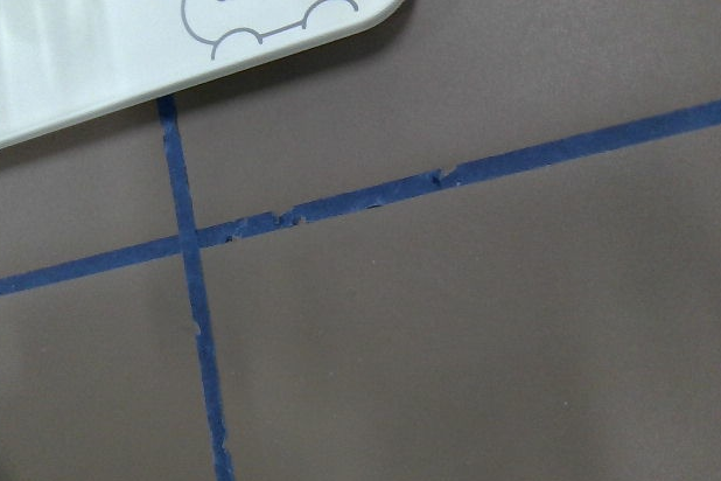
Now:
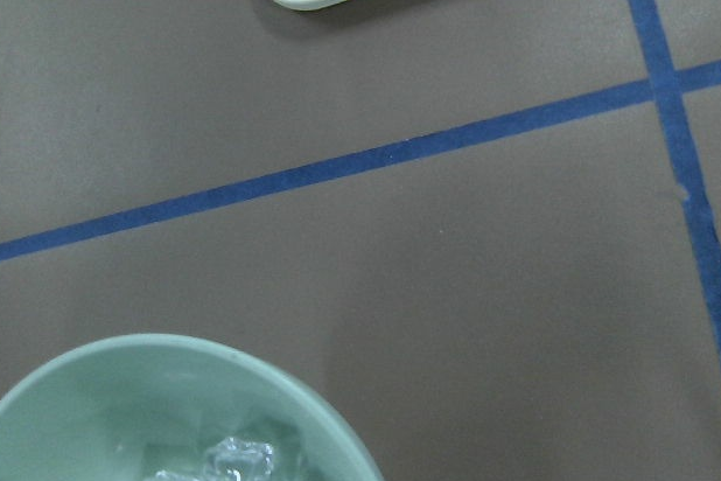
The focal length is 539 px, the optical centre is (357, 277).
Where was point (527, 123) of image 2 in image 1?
[101, 265]
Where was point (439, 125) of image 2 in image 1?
[44, 262]
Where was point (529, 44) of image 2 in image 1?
[104, 200]
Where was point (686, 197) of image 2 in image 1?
[198, 332]
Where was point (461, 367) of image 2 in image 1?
[55, 457]
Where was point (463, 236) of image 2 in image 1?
[58, 354]
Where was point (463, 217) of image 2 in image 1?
[59, 339]
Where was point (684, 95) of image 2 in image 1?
[200, 250]
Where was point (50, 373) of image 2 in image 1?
out of view
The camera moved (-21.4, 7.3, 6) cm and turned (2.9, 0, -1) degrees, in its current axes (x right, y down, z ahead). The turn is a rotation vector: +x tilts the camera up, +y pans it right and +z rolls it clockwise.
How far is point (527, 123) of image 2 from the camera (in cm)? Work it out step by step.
Match in image 1: (101, 265)
Lens distortion: small
With the camera's turn undone = (101, 265) rotated by (-2.9, 0, 1) degrees = (101, 288)
Disparity in x = 101 - 527 = -426 px
Pixels from centre = 101 - 357 = -256 px
Depth = (focal length * move right - pixels from centre * move ahead) / disparity = (539 * (-21.4) - (-256) * 6) / (-426) = (-11534.6 - (-1536)) / (-426) = -9998.6 / (-426) = 23.5 cm
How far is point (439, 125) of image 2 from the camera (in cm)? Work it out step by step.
Match in image 1: (44, 262)
Lens distortion: small
With the camera's turn undone = (44, 262) rotated by (-2.9, 0, 1) degrees = (44, 284)
Disparity in x = 44 - 439 = -395 px
Pixels from centre = 44 - 357 = -313 px
Depth = (focal length * move right - pixels from centre * move ahead) / disparity = (539 * (-21.4) - (-313) * 6) / (-395) = (-11534.6 - (-1878)) / (-395) = -9656.6 / (-395) = 24.4 cm
